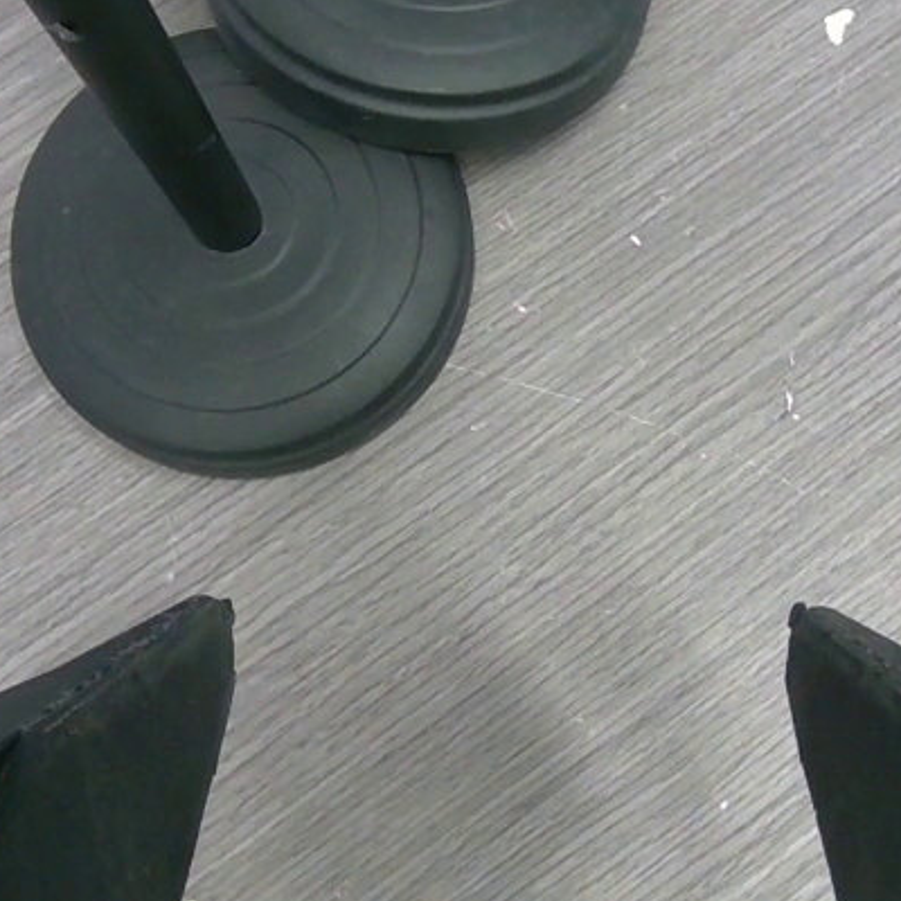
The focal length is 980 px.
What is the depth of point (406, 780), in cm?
22.9
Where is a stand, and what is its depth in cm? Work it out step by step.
Position in the image: (429, 57)
Edges: (235, 57), (631, 57)
Size in pixels = 631 − 235 = 396 px
Physical size ≈ 9.4 cm
Distance from the camera = focal length × physical size / size in pixels = 980 × 9.4 / 396 = 23.3 cm
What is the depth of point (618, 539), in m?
0.238
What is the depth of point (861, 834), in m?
0.117
